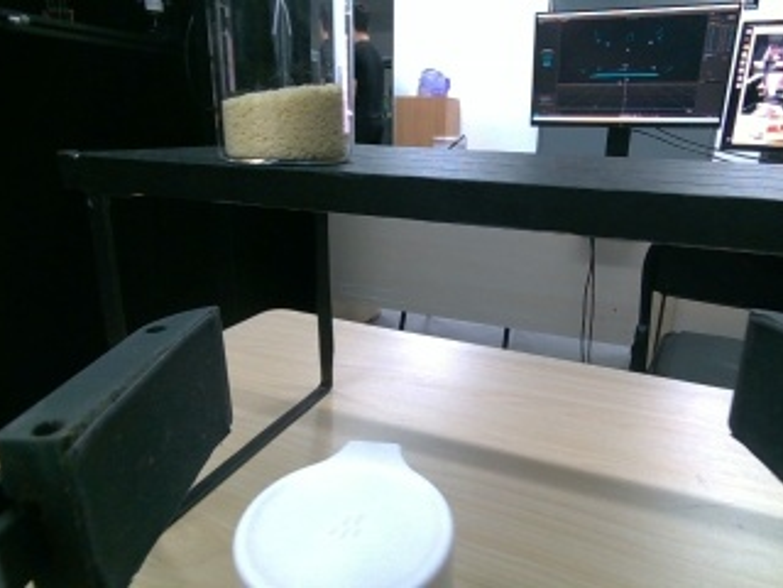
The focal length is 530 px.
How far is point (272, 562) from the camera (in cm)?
13.2
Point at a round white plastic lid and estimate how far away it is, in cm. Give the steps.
Pixel: (346, 525)
Edge pixels: (243, 514), (449, 514)
Size in the image = 449 - 243 = 206 px
Real size ≈ 5.8 cm
Depth = focal length × real size / size in the image = 530 × 5.8 / 206 = 14.9 cm
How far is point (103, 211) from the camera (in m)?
0.25
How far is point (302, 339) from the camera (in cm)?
59.9
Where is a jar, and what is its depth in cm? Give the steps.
Pixel: (280, 40)
Edge pixels: (214, 82), (351, 82)
Size in the image = 351 - 214 = 137 px
Real size ≈ 5.6 cm
Depth = focal length × real size / size in the image = 530 × 5.6 / 137 = 21.7 cm
